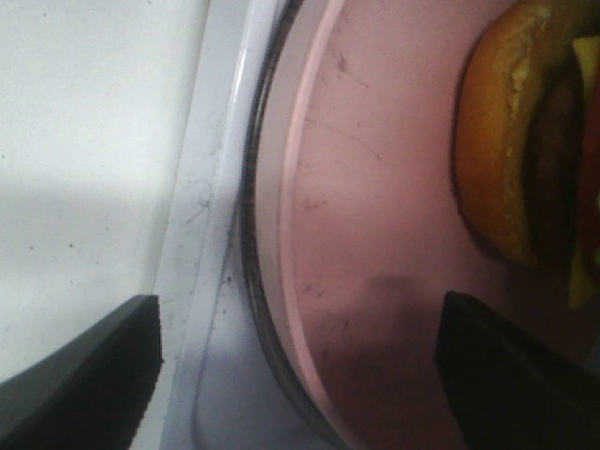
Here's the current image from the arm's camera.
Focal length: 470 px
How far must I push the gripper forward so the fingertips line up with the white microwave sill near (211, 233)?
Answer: The white microwave sill near (211, 233) is 0.8 inches ahead.
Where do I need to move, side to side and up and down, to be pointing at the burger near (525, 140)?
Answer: 2.9 inches right and 1.5 inches up, then it's aligned.
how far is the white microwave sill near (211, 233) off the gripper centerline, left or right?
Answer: Approximately 1.0 inches left.
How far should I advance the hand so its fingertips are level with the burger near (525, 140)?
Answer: Approximately 1.8 inches.
